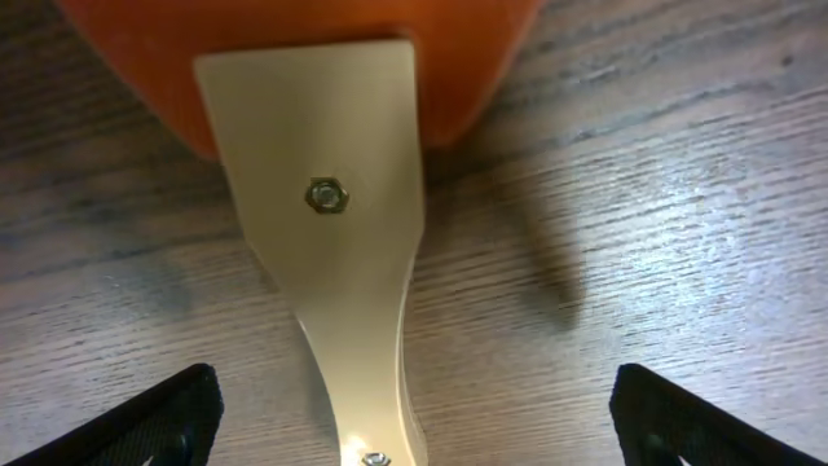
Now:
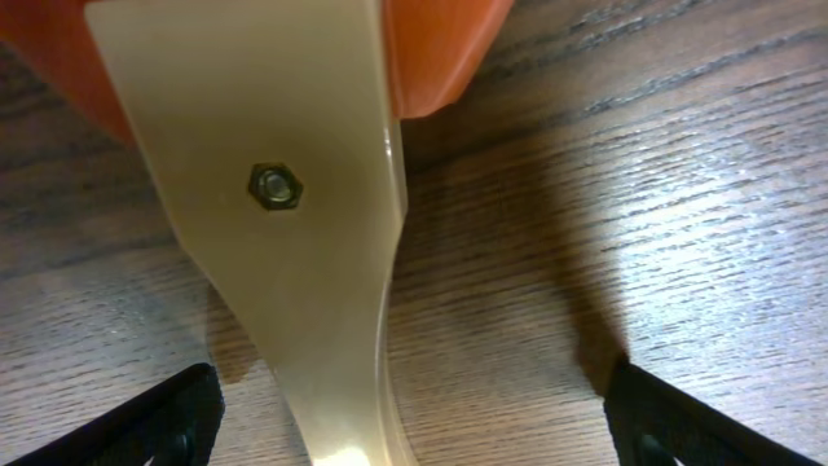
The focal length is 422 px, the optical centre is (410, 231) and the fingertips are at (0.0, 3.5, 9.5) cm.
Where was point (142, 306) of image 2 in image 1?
[193, 291]
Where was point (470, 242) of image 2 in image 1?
[474, 242]
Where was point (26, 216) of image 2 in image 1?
[105, 213]
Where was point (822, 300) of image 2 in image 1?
[765, 296]
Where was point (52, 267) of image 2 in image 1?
[121, 256]
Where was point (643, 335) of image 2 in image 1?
[618, 324]
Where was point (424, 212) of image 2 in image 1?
[436, 217]
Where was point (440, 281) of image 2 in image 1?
[448, 274]
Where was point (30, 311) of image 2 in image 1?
[97, 294]
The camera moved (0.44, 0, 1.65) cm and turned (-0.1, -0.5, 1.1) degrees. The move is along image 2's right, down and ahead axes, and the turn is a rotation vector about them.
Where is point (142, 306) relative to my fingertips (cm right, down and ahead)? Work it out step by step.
Same point in image 1: (193, 291)
Lens distortion: small
With the camera's turn undone = (193, 291) rotated by (0.1, 0.5, -1.1) degrees = (199, 294)
Shift in x = 199 - 142 = 57 px
Pixels from centre = 199 - 410 = -211 px
Depth = (focal length * move right - pixels from centre * move ahead) / shift = (422 * 0.44 - (-211) * 1.65) / 57 = (185.68 - (-348.15)) / 57 = 533.83 / 57 = 9.4 cm
Right of the camera = (x - centre x) * depth / focal length = (142 - 410) * 9.4 / 422 = -6.0 cm
Down from the camera = (y - centre y) * depth / focal length = (306 - 231) * 9.4 / 422 = 1.7 cm
From the fingertips = (right, down, depth) - fingertips = (-6.0, 1.7, 9.4) - (0.0, 3.5, 9.5) = (-6.0, -1.8, -0.1) cm
Between the fingers? no
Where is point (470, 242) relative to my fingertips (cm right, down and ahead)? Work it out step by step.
Same point in image 1: (474, 242)
Lens distortion: small
With the camera's turn undone = (474, 242) rotated by (0.1, 0.5, -1.1) degrees = (478, 240)
Shift in x = 478 - 470 = 8 px, too small to triangulate
Estimated depth: about 8.1 cm
Right of the camera = (x - centre x) * depth / focal length = (470 - 410) * 8.1 / 422 = 1.2 cm
Down from the camera = (y - centre y) * depth / focal length = (242 - 231) * 8.1 / 422 = 0.2 cm
From the fingertips = (right, down, depth) - fingertips = (1.2, 0.2, 8.1) - (0.0, 3.5, 9.5) = (1.2, -3.3, -1.4) cm
Between the fingers? no
